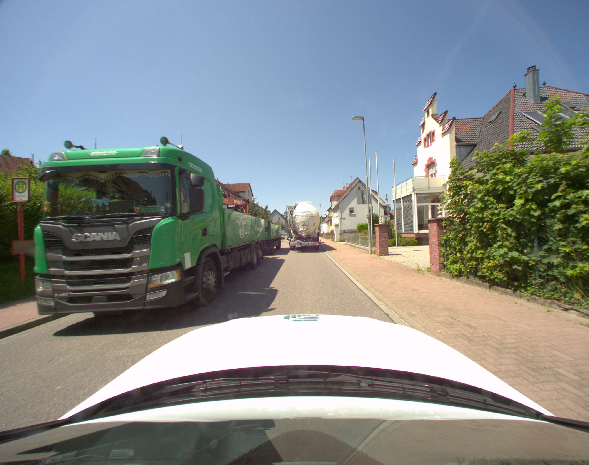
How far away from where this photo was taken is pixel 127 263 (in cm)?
419

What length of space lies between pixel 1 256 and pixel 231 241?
591 cm

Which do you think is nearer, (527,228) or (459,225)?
(527,228)

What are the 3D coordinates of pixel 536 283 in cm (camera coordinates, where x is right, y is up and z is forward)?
(455, -98, 422)

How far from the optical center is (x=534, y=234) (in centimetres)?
411

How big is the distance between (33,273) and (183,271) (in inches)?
211

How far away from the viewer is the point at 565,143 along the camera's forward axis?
14.9 ft

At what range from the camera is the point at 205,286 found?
4625 millimetres

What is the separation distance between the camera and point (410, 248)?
15.6 metres

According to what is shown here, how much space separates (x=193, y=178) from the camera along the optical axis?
452cm

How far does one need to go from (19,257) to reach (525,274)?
41.0 ft

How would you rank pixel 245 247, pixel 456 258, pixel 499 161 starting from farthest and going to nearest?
pixel 245 247 > pixel 456 258 > pixel 499 161

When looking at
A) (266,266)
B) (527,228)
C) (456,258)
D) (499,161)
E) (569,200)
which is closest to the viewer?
(569,200)

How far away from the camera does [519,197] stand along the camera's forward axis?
199 inches

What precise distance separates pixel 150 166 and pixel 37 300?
4551mm

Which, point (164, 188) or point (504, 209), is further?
point (164, 188)

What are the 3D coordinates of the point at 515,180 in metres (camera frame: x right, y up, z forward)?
(4.44, 1.03, 4.50)

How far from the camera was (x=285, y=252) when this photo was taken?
17.1 meters

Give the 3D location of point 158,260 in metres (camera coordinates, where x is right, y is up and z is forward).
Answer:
(-2.59, -0.53, 4.07)

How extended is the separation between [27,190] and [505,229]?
11447 mm

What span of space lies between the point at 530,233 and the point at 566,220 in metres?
0.56

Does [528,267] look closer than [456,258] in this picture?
Yes

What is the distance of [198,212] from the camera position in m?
4.61
